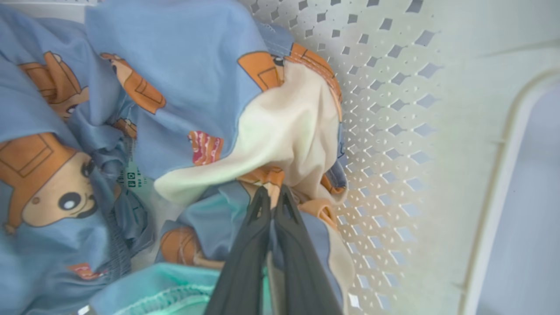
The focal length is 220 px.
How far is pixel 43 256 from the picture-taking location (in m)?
0.086

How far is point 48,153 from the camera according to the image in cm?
8.9

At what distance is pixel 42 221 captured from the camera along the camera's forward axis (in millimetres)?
86

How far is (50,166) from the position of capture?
8.9cm

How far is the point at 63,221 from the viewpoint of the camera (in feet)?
0.296

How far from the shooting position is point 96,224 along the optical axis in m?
0.099

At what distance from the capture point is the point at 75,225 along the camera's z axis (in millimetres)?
93

